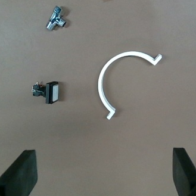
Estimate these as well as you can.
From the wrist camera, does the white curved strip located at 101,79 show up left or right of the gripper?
Left.
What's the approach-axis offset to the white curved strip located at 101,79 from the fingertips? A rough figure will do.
Approx. 39 centimetres.
